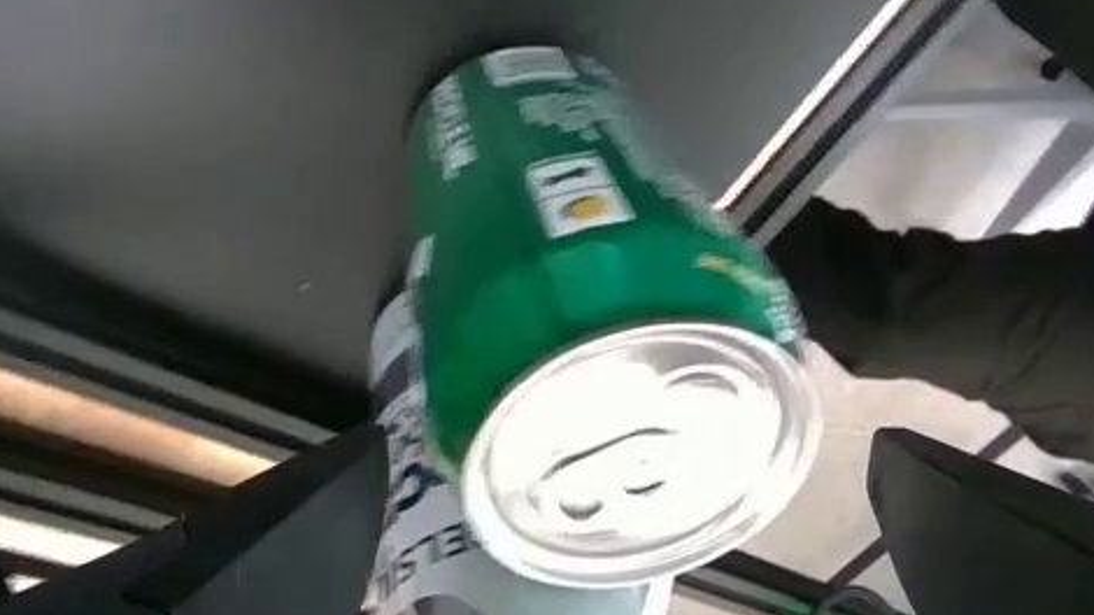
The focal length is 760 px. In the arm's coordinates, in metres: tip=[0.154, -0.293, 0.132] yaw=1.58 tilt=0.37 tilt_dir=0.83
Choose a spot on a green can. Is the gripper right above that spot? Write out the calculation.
Green can: pixel (599, 366)
Going straight down, the gripper lands at: (620, 438)
Offset right in the image ≈ -0.004 m
Offset up in the image ≈ 0.014 m
Image right, in the arm's axes = (cos(yaw), sin(yaw)) = (cos(1.58), sin(1.58)) = (-0.009, 1.000)
Image up, in the arm's axes = (-sin(yaw), cos(yaw)) = (-1.000, -0.009)
Move = offset right * image right + offset up * image up = -0.004 * (-0.009, 1.000) + 0.014 * (-1.000, -0.009) = (-0.014, -0.004) m
Target = tip + move = (0.154, -0.293) + (-0.014, -0.004) = (0.140, -0.297) m
Length of the move = sqrt((-0.014)^2 + (-0.004)^2) = 0.015 m
Lined up (within 0.02 m)? 0.015 < 0.02, so yes
